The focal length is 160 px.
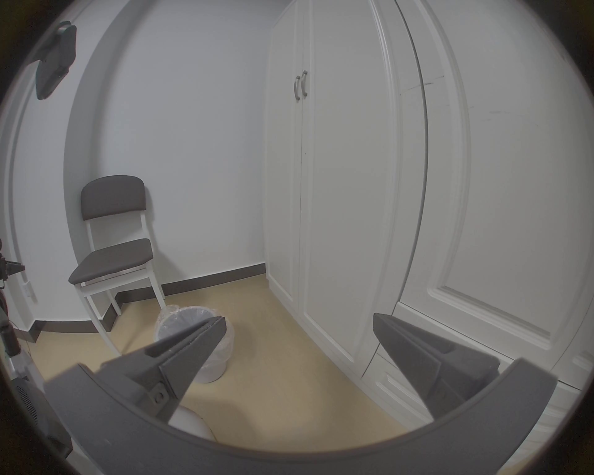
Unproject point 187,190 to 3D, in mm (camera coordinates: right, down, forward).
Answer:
(-662, -287, 828)

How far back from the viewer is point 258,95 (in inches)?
34.00

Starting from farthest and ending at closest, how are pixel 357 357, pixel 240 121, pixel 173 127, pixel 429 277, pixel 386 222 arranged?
pixel 240 121, pixel 173 127, pixel 357 357, pixel 386 222, pixel 429 277

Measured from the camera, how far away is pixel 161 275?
0.846 metres

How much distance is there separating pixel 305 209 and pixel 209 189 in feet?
2.311

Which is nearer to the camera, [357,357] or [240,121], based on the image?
[357,357]

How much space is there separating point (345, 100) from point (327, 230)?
0.366 meters

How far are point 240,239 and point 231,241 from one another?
0.066 meters

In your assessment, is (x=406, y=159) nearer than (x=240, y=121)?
Yes

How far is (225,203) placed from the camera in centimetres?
98.4

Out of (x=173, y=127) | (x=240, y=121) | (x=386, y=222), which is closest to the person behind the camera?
(x=386, y=222)

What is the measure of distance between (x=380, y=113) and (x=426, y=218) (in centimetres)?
23.6

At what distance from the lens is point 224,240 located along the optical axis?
1.041 metres

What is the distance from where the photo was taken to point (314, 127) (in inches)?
17.42

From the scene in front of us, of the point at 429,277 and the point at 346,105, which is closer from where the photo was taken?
the point at 429,277

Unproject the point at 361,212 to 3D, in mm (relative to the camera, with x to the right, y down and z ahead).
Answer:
(154, -59, 361)

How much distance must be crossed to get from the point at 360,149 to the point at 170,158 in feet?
3.287

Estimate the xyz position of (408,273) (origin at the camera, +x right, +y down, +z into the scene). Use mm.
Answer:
(225, 72, 280)

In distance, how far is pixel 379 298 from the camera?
13.64 inches

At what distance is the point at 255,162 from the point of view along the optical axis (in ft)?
3.315

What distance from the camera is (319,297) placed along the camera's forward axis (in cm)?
56.2

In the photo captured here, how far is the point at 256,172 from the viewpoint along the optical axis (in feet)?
3.397

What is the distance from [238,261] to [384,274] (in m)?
1.032
